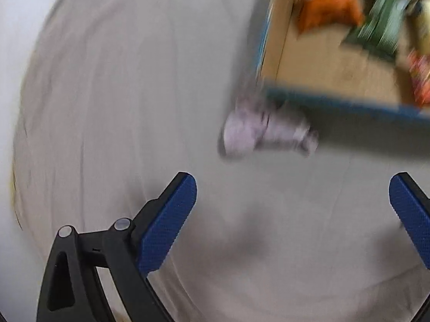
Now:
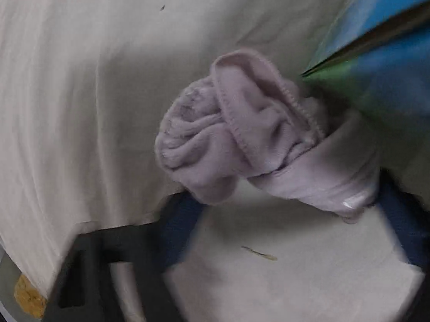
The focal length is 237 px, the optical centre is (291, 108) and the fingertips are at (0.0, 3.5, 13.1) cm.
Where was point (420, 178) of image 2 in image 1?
[344, 127]
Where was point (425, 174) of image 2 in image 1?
[346, 125]
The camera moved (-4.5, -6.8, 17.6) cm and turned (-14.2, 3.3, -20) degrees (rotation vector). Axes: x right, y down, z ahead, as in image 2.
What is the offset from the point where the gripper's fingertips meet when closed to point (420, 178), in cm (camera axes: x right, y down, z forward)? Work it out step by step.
Same point in image 1: (344, 127)
Lens distortion: too large to triangulate
Depth by eye ≈ 13.6 cm
Right of the camera ≈ 8.5 cm
Down from the camera ≈ 4.6 cm
From the fingertips = (right, down, depth) - fingertips = (8.5, 4.6, 13.6) - (0.0, 3.5, 13.1) = (8.5, 1.1, 0.5) cm
Between the fingers? no
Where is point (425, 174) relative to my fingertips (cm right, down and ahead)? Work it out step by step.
Same point in image 1: (346, 125)
Lens distortion: too large to triangulate
Depth by eye ≈ 13.6 cm
Right of the camera ≈ 9.0 cm
Down from the camera ≈ 4.4 cm
From the fingertips = (right, down, depth) - fingertips = (9.0, 4.4, 13.6) - (0.0, 3.5, 13.1) = (9.0, 0.9, 0.5) cm
Between the fingers? no
